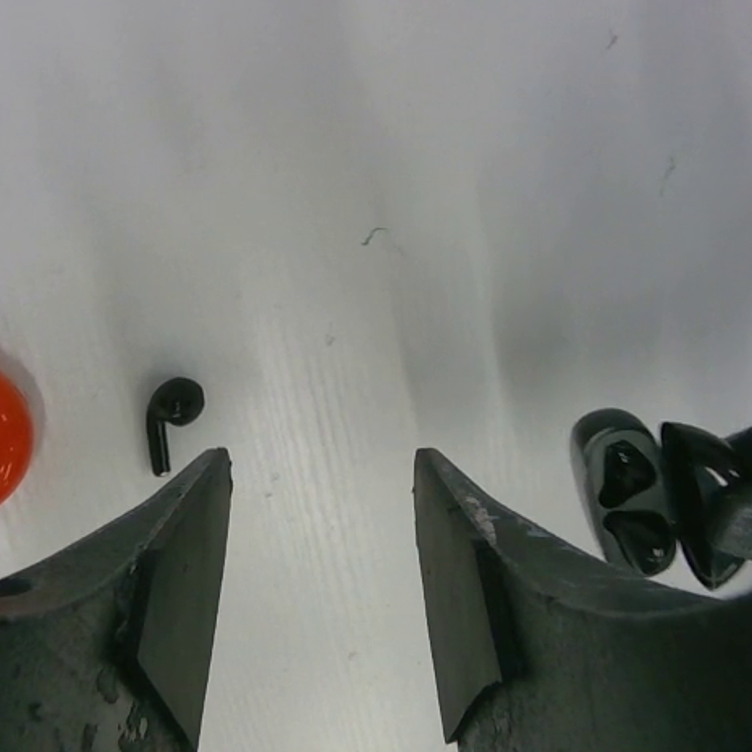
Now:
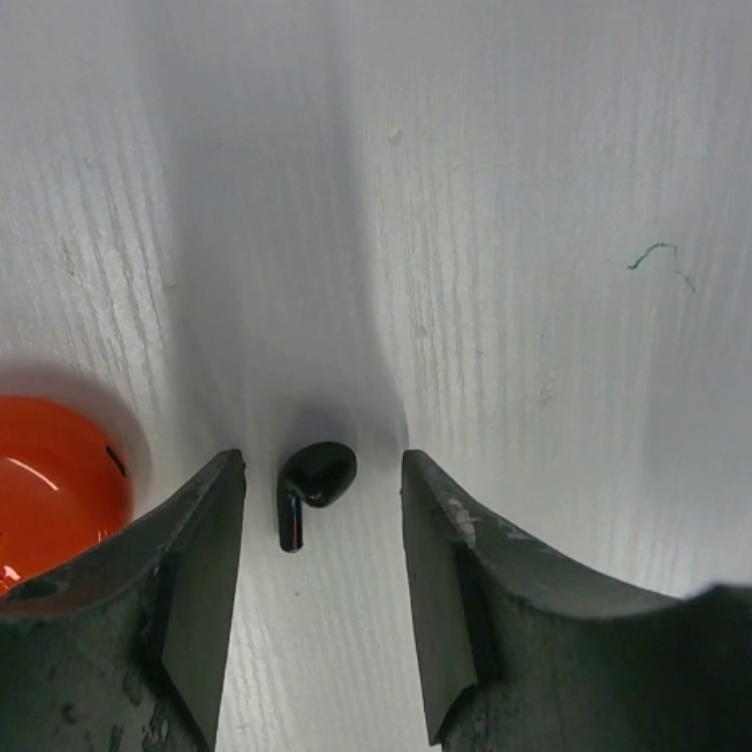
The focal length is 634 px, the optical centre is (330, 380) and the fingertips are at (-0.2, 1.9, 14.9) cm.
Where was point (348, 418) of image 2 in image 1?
[194, 358]
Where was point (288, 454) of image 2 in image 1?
[153, 389]
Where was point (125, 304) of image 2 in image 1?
[22, 282]
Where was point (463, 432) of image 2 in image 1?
[278, 366]
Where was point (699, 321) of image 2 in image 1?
[415, 277]
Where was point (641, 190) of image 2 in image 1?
[358, 195]
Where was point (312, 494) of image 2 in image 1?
[173, 414]
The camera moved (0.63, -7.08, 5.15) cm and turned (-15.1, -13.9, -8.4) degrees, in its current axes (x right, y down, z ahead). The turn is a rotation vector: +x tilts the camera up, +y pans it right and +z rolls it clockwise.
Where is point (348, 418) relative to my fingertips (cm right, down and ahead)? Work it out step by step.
In image 1: (194, 358)
Lens distortion: small
With the camera's turn undone = (194, 358) rotated by (15.1, 13.9, 8.4) degrees = (365, 178)
Parallax in y = 178 − 418 = -240 px
Pixels from centre = 178 − 380 = -202 px
Depth = (focal length × move down − pixels from centre × move ahead) / parallax = (634 × (-7.08) − (-202) × 5.15) / (-240) = (-4488.72 − (-1040.3)) / (-240) = -3448.42 / (-240) = 14.4 cm
Right of the camera = (x − centre x) × depth / focal length = (348 − 330) × 14.4 / 634 = 0.4 cm
Down from the camera = (y − centre y) × depth / focal length = (418 − 380) × 14.4 / 634 = 0.9 cm
From the fingertips = (right, down, depth) − fingertips = (0.4, 0.9, 14.4) − (-0.2, 1.9, 14.9) = (0.6, -1.0, -0.5) cm
Is that point where the fingertips would close? maybe
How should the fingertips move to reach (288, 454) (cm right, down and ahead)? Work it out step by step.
In image 1: (153, 389)
Lens distortion: small
With the camera's turn undone = (153, 389) rotated by (15.1, 13.9, 8.4) degrees = (321, 206)
Parallax in y = 206 − 454 = -248 px
Pixels from centre = 206 − 380 = -174 px
Depth = (focal length × move down − pixels from centre × move ahead) / parallax = (634 × (-7.08) − (-174) × 5.15) / (-248) = (-4488.72 − (-896.1)) / (-248) = -3592.62 / (-248) = 14.5 cm
Right of the camera = (x − centre x) × depth / focal length = (288 − 330) × 14.5 / 634 = -1.0 cm
Down from the camera = (y − centre y) × depth / focal length = (454 − 380) × 14.5 / 634 = 1.7 cm
From the fingertips = (right, down, depth) − fingertips = (-1.0, 1.7, 14.5) − (-0.2, 1.9, 14.9) = (-0.8, -0.2, -0.4) cm
Is that point where the fingertips would close? yes
